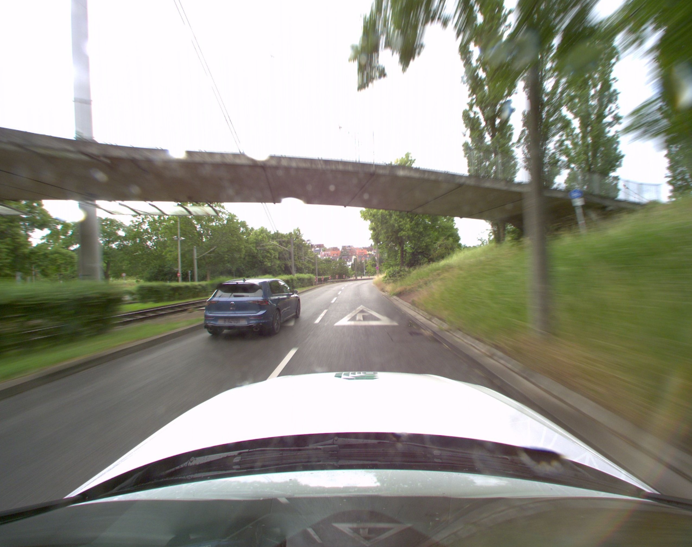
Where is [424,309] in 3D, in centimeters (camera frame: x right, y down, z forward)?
(263, 118, 877)

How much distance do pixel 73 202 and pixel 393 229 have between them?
1738 centimetres

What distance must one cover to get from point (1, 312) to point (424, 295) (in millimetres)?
10257

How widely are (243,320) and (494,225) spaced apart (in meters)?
23.5

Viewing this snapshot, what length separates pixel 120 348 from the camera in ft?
17.8

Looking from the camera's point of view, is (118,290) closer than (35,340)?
No

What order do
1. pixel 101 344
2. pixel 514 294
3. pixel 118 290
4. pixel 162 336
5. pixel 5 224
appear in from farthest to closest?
1. pixel 5 224
2. pixel 118 290
3. pixel 162 336
4. pixel 101 344
5. pixel 514 294

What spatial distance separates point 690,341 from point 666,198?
17.6 m

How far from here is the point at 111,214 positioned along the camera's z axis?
13533 mm

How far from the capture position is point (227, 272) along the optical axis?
6284 centimetres

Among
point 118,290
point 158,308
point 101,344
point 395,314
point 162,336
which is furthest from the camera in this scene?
point 158,308

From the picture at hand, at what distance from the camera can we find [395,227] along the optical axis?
745 inches

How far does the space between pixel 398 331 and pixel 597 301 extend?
4.42 meters

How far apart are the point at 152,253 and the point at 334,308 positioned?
6170cm

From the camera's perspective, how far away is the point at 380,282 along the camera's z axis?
76.9 ft

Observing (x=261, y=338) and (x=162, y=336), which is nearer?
(x=261, y=338)

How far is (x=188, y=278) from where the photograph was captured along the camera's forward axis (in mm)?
58105

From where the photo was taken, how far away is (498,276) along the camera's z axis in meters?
7.32

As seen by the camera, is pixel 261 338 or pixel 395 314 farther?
pixel 395 314

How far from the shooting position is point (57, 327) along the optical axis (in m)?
6.29

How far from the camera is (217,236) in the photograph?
48344 mm

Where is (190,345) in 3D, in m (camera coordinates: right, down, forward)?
(-3.22, 1.46, 5.56)

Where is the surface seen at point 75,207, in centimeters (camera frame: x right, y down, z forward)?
(-1312, -317, 1313)
